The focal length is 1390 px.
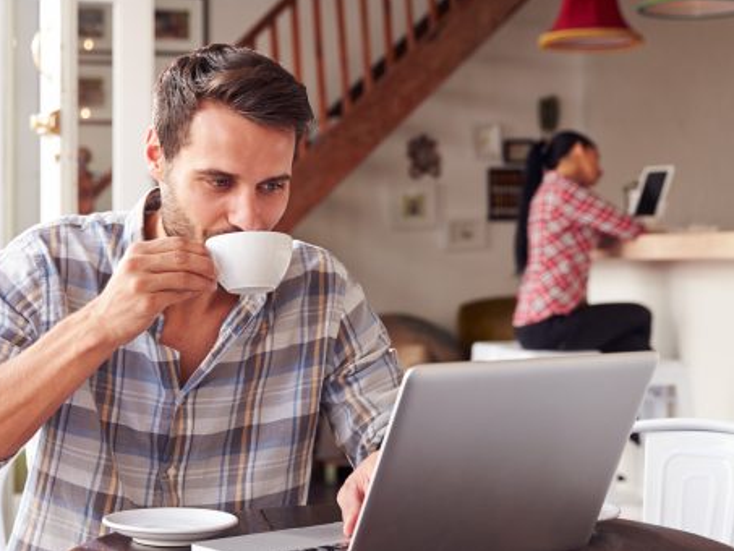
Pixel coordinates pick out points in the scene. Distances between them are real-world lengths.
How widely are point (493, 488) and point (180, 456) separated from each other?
53cm

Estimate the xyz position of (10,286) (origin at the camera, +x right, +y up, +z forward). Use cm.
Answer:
(-41, -1, 159)

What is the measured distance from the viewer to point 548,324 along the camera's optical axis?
5.14 meters

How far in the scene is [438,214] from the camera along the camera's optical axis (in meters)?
8.06

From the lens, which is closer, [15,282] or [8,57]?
[15,282]

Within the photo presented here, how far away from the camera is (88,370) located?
1.41m

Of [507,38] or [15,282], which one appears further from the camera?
[507,38]

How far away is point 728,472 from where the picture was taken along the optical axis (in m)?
2.05

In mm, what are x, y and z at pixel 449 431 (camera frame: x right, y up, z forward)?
(68, -129, 1148)

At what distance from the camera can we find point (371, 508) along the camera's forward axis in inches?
45.5

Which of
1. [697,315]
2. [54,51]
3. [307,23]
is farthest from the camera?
[307,23]

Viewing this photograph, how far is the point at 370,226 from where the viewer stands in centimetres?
788

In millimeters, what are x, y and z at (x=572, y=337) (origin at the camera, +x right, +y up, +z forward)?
(751, -228, 5089)

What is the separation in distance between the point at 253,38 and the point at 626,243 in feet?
9.30

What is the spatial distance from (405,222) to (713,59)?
1918 millimetres

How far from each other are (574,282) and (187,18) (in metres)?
3.38

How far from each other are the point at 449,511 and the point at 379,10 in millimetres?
7025

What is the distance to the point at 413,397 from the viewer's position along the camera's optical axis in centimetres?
111

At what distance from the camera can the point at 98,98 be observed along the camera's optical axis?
4795mm

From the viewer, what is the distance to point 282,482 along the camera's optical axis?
170 cm

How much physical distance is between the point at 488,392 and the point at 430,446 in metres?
0.07

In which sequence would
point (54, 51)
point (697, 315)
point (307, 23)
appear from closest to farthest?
point (54, 51) < point (697, 315) < point (307, 23)

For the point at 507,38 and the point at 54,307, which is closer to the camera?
the point at 54,307
